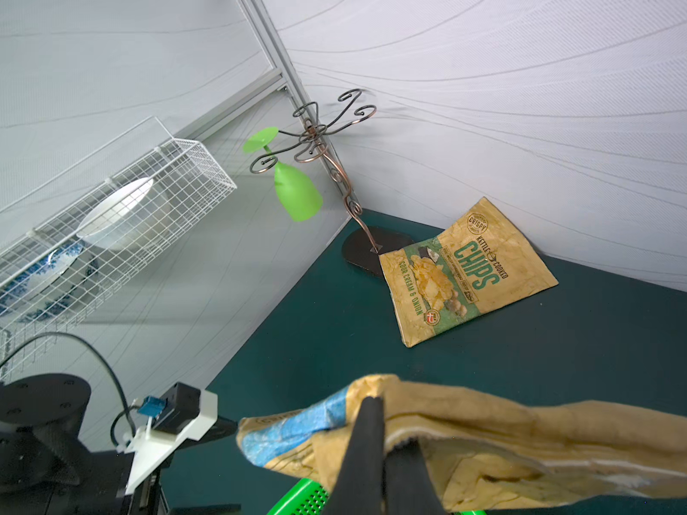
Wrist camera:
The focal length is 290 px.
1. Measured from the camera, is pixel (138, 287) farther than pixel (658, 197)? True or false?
true
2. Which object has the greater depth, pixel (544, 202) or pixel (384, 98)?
pixel (384, 98)
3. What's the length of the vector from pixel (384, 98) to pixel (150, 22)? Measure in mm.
416 mm
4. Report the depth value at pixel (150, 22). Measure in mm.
529 mm
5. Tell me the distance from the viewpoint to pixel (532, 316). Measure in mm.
475 mm
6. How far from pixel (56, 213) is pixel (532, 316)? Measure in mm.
803 mm
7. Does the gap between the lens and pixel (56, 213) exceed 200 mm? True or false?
true
